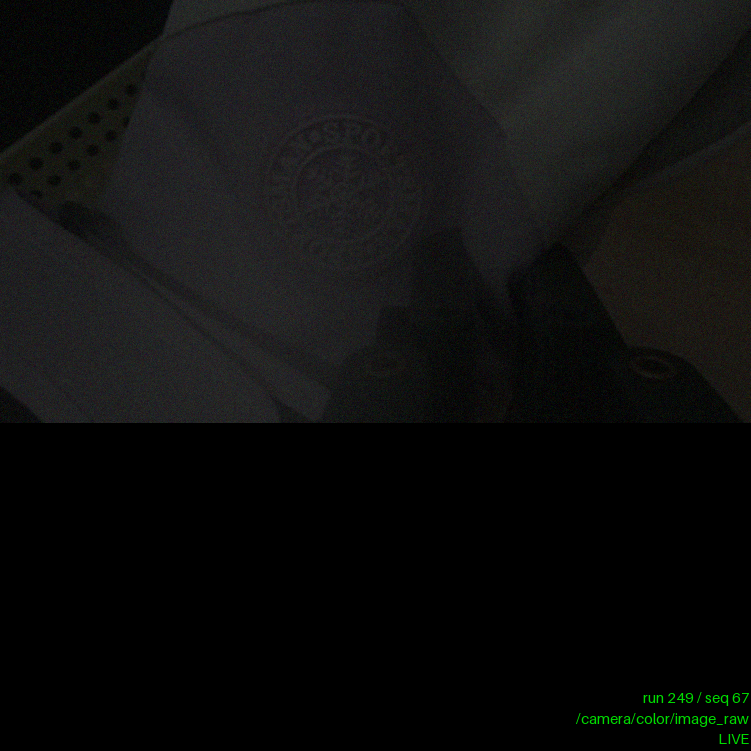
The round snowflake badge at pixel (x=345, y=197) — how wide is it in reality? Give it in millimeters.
approximately 29 mm
